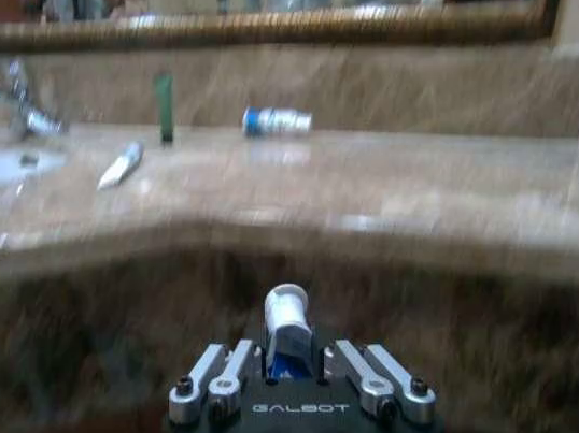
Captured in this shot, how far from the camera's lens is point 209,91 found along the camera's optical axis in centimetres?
75.7

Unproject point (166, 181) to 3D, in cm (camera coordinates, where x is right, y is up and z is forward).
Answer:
(-17.1, 3.7, 47.9)

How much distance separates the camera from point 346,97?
0.708m

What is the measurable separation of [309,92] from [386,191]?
34.2 centimetres

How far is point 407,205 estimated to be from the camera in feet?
1.304

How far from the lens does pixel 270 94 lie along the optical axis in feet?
2.406

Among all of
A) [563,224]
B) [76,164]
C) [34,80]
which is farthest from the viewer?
[34,80]

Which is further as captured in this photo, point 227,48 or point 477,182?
point 227,48

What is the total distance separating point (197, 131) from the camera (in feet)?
2.443

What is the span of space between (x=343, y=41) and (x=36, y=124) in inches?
26.59

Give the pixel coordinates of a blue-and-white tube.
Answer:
(286, 327)

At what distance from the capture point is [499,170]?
1.666 ft

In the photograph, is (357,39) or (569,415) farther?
(357,39)

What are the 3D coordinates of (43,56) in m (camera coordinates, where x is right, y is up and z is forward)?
(-0.593, 0.290, 0.815)

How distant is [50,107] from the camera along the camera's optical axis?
0.841 metres

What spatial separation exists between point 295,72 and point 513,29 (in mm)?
387

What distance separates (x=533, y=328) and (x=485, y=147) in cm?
29.6

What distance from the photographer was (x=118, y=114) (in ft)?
2.661
